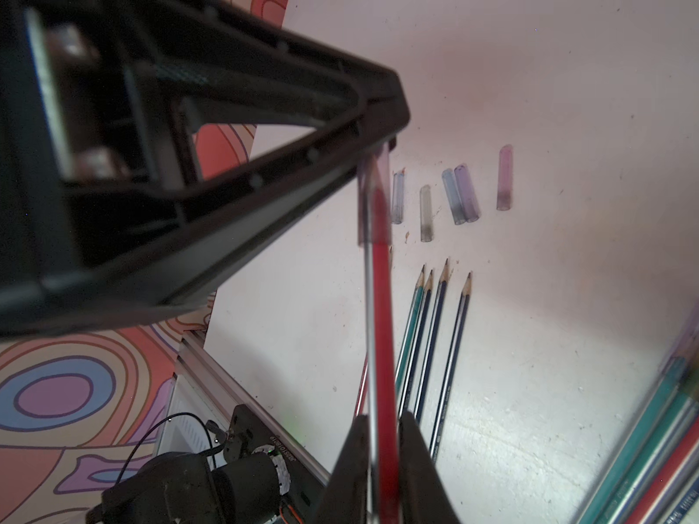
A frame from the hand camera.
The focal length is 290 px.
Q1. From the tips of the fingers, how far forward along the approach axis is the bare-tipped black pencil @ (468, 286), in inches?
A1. 5.9 inches

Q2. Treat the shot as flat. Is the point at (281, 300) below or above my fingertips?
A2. above

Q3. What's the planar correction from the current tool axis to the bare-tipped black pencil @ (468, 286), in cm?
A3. right by 6.6 centimeters / down by 3.9 centimeters

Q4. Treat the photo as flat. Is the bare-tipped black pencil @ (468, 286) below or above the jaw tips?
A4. above

